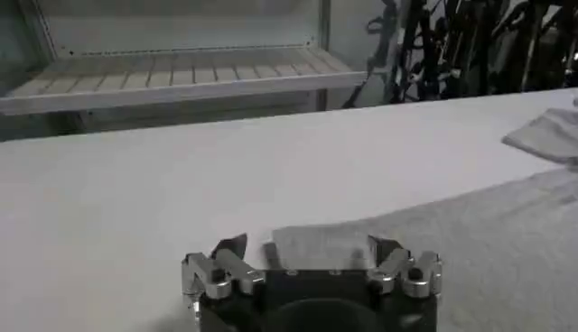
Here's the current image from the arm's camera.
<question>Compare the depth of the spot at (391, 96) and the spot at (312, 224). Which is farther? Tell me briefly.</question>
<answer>My answer is the spot at (391, 96).</answer>
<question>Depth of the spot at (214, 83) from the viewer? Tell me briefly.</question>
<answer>I'd estimate 29.7 inches.</answer>
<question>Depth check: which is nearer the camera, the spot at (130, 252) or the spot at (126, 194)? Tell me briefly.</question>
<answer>The spot at (130, 252), it seems.</answer>
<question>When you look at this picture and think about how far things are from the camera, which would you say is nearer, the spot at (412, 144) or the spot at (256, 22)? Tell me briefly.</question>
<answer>The spot at (412, 144), I think.</answer>
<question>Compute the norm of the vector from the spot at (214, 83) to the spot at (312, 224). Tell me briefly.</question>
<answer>Around 23.6 inches.</answer>
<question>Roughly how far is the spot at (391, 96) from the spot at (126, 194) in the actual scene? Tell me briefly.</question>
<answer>Estimated: 38.8 inches.</answer>
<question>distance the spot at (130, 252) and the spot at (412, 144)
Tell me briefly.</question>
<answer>Around 13.1 inches, point to point.</answer>
